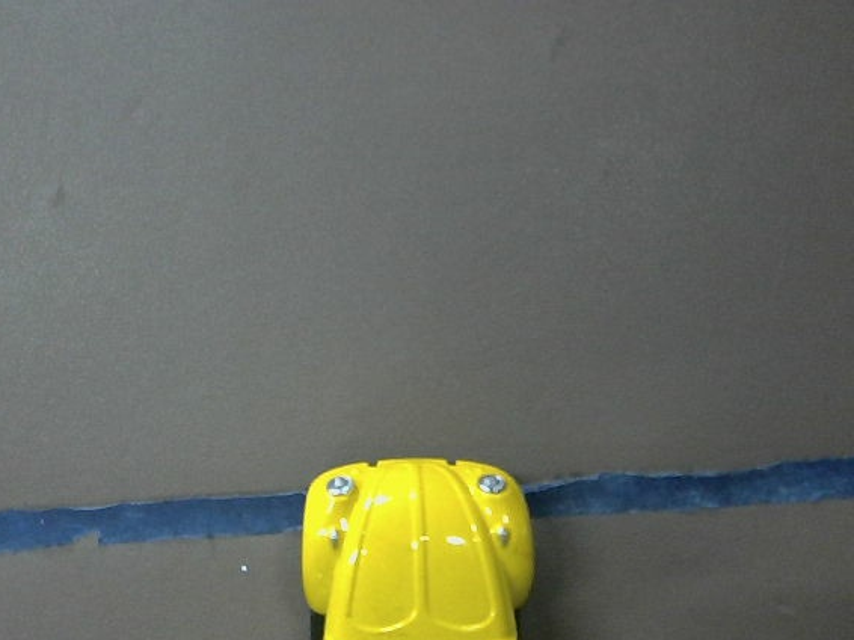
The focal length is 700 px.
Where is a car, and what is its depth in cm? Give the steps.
Pixel: (420, 562)
Endpoints: (304, 591), (528, 591)
Span in pixels = 528 - 304 = 224 px
Physical span ≈ 4.3 cm
Depth = focal length · physical span / span in pixels = 700 · 4.3 / 224 = 13.4 cm
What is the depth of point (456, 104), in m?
0.167
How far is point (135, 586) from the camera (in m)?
0.164
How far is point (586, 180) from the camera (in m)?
0.165
